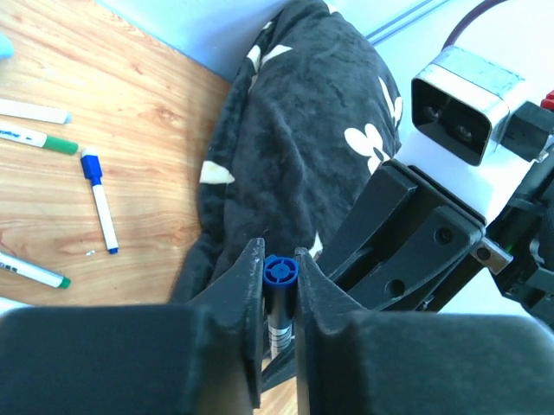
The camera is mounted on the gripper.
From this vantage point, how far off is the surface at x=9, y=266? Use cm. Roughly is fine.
Estimated at 25 centimeters.

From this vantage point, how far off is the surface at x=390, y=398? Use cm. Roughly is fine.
Estimated at 3 centimeters.

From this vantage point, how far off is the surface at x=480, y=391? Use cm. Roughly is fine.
Estimated at 3 centimeters.

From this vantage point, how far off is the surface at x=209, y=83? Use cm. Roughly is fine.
Estimated at 65 centimeters.

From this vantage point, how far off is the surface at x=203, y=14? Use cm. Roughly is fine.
Estimated at 56 centimeters.

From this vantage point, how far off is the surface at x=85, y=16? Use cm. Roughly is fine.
Estimated at 42 centimeters.

